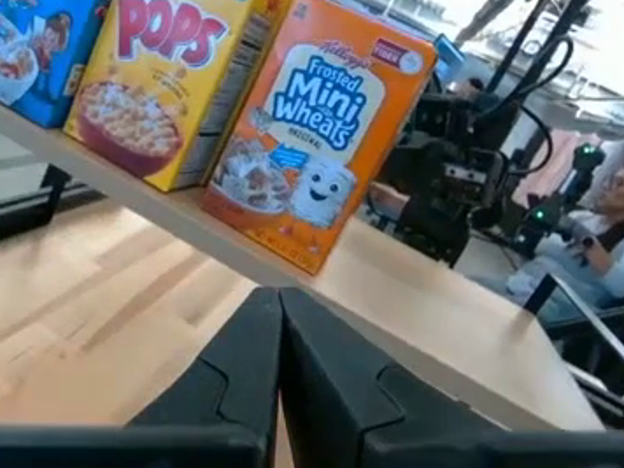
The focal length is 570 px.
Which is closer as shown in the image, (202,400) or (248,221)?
(202,400)

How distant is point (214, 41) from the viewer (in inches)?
10.63

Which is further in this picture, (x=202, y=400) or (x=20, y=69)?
(x=20, y=69)

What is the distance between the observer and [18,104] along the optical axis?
287 mm

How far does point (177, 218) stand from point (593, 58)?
14.891 ft

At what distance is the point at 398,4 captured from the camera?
4.042m

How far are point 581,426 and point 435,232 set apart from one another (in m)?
0.487

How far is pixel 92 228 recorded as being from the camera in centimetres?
54.5

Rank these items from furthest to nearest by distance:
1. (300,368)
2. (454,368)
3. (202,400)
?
(454,368) → (300,368) → (202,400)

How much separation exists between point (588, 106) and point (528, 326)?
4311 millimetres

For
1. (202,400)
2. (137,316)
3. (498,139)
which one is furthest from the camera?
(498,139)

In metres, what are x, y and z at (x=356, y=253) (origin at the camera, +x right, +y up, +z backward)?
(0.027, -0.012, -0.366)

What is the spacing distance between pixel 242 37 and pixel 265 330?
0.723ft

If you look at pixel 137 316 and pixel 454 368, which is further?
pixel 137 316

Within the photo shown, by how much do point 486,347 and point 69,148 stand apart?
9.67 inches

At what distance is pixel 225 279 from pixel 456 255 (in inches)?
12.65

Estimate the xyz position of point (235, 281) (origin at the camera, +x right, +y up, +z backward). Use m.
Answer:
(-0.083, -0.050, -0.604)

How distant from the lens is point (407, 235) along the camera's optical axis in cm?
79.7

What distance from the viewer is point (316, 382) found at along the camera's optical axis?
77mm

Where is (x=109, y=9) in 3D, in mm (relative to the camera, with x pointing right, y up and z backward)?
(-105, 117, -279)

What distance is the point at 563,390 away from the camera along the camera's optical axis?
324mm

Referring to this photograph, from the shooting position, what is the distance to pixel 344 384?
7.0 centimetres

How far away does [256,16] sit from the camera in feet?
0.906
